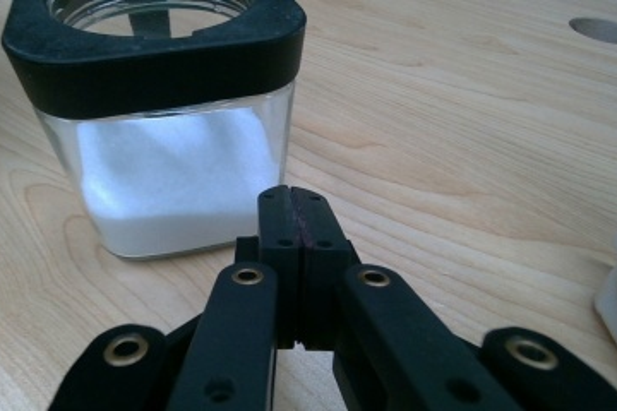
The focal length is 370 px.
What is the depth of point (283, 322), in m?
0.080
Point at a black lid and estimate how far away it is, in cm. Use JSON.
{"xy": [93, 76], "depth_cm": 8.0}
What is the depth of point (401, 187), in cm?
17.0
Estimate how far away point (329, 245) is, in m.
0.079
